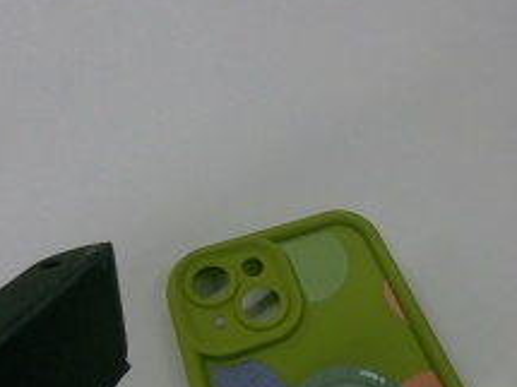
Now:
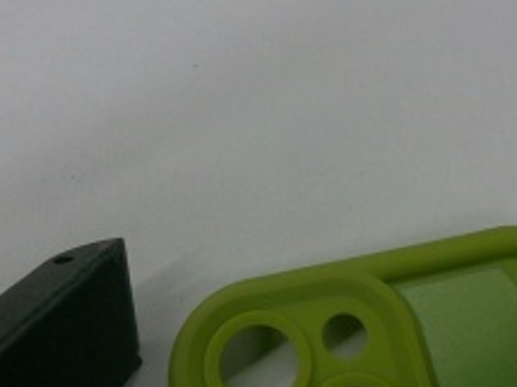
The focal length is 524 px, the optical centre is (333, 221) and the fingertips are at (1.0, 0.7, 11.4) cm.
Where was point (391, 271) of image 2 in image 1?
[275, 236]
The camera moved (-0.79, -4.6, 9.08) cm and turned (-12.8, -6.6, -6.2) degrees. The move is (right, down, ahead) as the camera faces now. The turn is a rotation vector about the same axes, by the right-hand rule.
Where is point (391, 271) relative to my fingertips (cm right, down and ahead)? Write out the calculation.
In image 1: (275, 236)
Lens distortion: small
Without the rotation = (275, 236) rotated by (12.8, 6.6, 6.2) degrees = (340, 115)
Disparity in y = 115 - 271 = -156 px
Pixels from centre = 115 - 221 = -106 px
Depth = (focal length · move down - pixels from centre · move ahead) / disparity = (524 · (-4.6) - (-106) · 9.08) / (-156) = (-2410.4 - (-962.48)) / (-156) = -1447.92 / (-156) = 9.3 cm
Right of the camera = (x - centre x) · depth / focal length = (391 - 333) · 9.3 / 524 = 1.0 cm
Down from the camera = (y - centre y) · depth / focal length = (271 - 221) · 9.3 / 524 = 0.9 cm
Offset = (right, down, depth) - fingertips = (1.0, 0.9, 9.3) - (1.0, 0.7, 11.4) = (0.0, 0.2, -2.1) cm
Would closing now pinch that exact spot? yes
